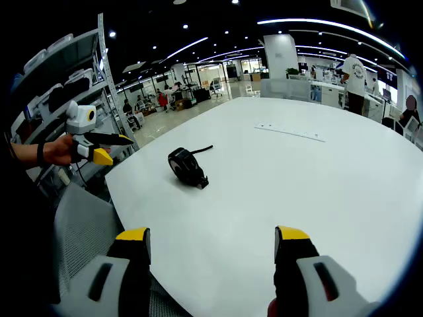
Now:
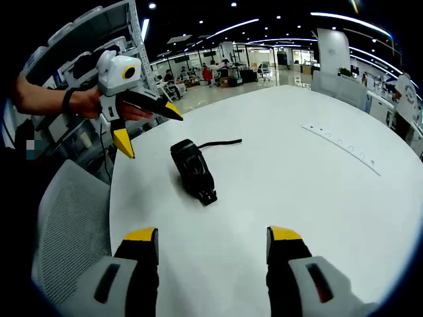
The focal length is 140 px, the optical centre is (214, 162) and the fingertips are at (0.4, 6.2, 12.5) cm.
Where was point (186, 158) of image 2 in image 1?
[183, 157]
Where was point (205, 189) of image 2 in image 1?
[199, 179]
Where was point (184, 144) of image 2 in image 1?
[178, 151]
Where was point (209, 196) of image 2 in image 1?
[203, 181]
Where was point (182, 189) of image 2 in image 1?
[180, 185]
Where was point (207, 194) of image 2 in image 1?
[201, 181]
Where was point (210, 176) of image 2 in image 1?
[201, 170]
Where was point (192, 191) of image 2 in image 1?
[190, 181]
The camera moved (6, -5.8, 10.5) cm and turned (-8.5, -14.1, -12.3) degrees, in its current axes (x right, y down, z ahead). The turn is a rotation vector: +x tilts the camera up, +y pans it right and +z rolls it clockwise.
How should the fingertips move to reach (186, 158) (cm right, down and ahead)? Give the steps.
Match in image 1: (183, 157)
Lens distortion: small
Without the rotation = (183, 157) rotated by (8.5, 14.1, 12.3) degrees = (221, 134)
Disparity in x = 221 - 186 = 35 px
Pixels from centre = 221 - 214 = 7 px
Depth = (focal length * move right - pixels from centre * move ahead) / disparity = (140 * 6 - 7 * 10.5) / 35 = (840 - 73.5) / 35 = 766.5 / 35 = 21.9 cm
Right of the camera = (x - centre x) * depth / focal length = (186 - 214) * 21.9 / 140 = -4.4 cm
Down from the camera = (y - centre y) * depth / focal length = (158 - 162) * 21.9 / 140 = -0.6 cm
From the fingertips = (right, down, depth) - fingertips = (-4.4, -0.6, 21.9) - (0.4, 6.2, 12.5) = (-4.8, -6.8, 9.4) cm
If I closed now, would that point be between the fingertips? no
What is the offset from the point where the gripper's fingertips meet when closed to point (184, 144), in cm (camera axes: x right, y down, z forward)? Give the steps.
Match in image 1: (178, 151)
Lens distortion: small
Without the rotation = (178, 151) rotated by (8.5, 14.1, 12.3) degrees = (218, 127)
Disparity in x = 218 - 184 = 34 px
Pixels from centre = 218 - 214 = 4 px
Depth = (focal length * move right - pixels from centre * move ahead) / disparity = (140 * 6 - 4 * 10.5) / 34 = (840 - 42) / 34 = 798 / 34 = 23.5 cm
Right of the camera ≈ -5.2 cm
Down from the camera ≈ -3.1 cm
From the fingertips = (right, down, depth) - fingertips = (-5.2, -3.1, 23.5) - (0.4, 6.2, 12.5) = (-5.6, -9.3, 11.0) cm
If I closed now, would that point be between the fingertips? no
